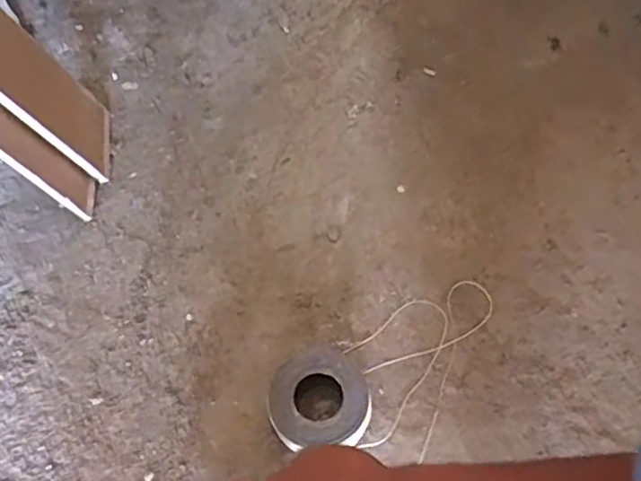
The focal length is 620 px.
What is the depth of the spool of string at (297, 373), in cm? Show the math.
Edge pixels: (321, 345), (321, 444)
Actual size: about 8.6 cm
Size in pixels = 444 - 345 = 99 px
Depth = focal length * actual size / size in pixels = 620 * 8.6 / 99 = 53.9 cm
